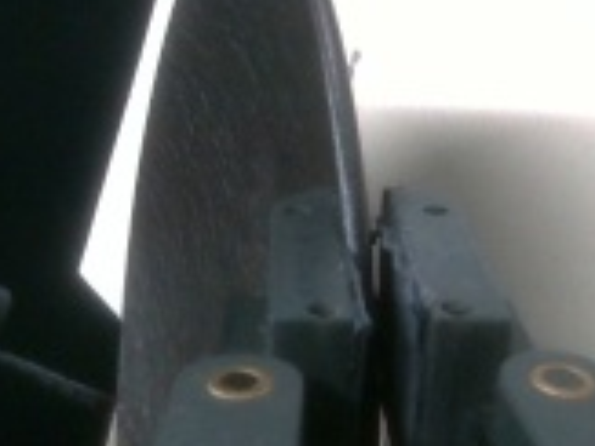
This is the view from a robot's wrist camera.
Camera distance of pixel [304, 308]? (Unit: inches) 3.2
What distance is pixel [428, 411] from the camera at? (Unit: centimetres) 7.9
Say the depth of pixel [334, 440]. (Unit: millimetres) 83
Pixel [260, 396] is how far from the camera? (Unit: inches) 2.8
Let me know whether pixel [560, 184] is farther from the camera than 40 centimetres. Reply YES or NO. NO
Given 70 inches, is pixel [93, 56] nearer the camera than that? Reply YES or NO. YES
